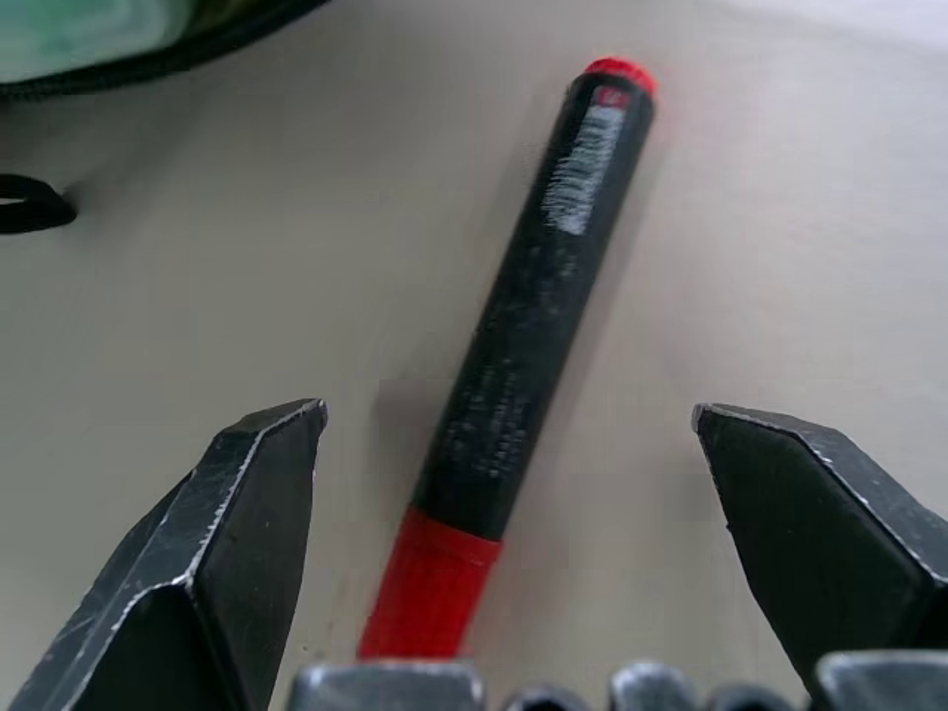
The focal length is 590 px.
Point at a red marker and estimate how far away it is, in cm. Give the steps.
Location: (517, 342)
Edge pixels: (468, 350), (557, 383)
Span in the image = sqrt((557 - 468)**2 + (383 - 350)**2) = 95 px
Actual span ~ 1.7 cm
Depth = focal length * actual span / span in the image = 590 * 1.7 / 95 = 10.6 cm
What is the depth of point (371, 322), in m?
0.125
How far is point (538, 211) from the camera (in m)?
0.111
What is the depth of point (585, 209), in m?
0.110
